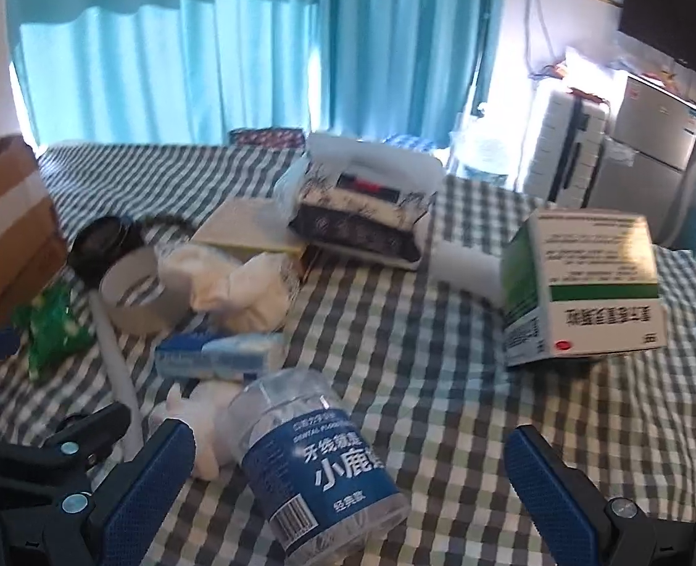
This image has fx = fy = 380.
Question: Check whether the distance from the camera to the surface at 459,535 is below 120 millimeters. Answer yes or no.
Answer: No

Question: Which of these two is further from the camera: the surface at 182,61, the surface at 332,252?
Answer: The surface at 182,61

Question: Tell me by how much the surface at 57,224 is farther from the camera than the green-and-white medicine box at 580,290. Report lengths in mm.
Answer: 140 millimeters

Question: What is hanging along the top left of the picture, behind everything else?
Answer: It is a light blue curtain.

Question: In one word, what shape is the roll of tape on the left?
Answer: Ring

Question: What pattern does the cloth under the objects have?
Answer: It has a dark and white checkered pattern.

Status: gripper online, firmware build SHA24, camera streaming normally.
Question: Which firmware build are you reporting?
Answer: Build SHA24

